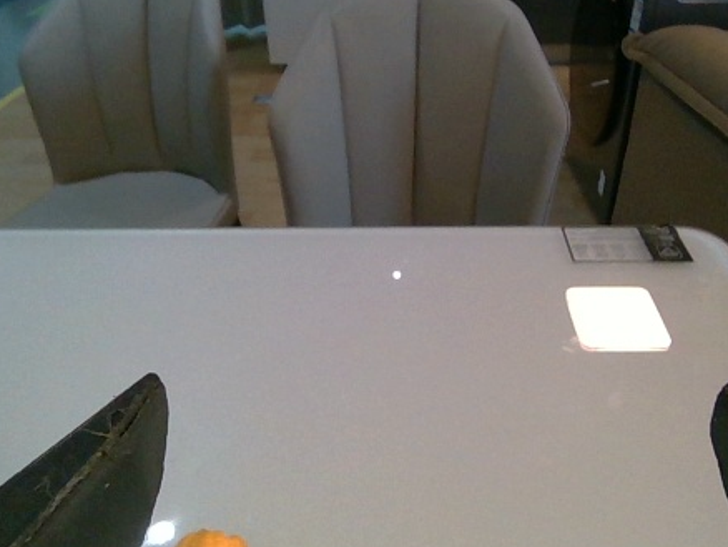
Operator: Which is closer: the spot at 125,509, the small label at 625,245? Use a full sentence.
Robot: From the camera's viewpoint, the closer of the spot at 125,509 and the small label at 625,245 is the spot at 125,509.
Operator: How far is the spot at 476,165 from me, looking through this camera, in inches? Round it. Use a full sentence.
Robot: The camera sees the spot at 476,165 at a depth of 42 inches.
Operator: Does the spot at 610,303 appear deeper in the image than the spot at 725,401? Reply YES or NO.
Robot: YES
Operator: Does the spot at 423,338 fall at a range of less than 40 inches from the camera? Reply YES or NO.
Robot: YES
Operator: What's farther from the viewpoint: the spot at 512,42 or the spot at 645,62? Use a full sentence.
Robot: In terms of distance to the camera, between the spot at 512,42 and the spot at 645,62 the larger belongs to the spot at 645,62.
